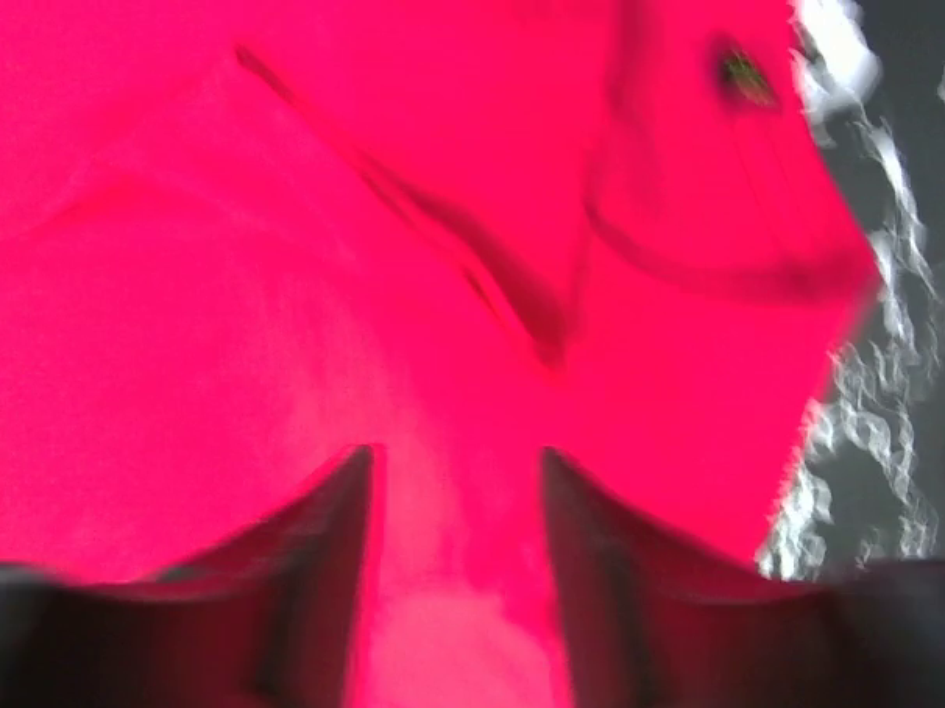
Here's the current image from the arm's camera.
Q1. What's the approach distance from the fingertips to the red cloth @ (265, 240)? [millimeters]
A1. 109 millimeters

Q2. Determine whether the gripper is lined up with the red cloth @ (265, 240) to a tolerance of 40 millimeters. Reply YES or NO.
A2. NO

